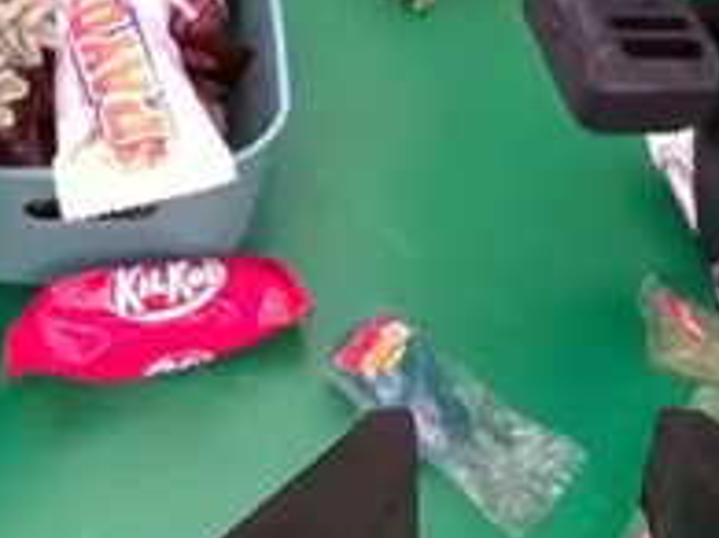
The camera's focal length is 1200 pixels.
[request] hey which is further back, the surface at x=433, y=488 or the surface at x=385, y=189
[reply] the surface at x=385, y=189
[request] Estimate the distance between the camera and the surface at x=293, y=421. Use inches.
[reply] approx. 12.9 inches
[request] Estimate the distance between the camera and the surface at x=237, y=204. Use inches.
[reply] approx. 12.9 inches
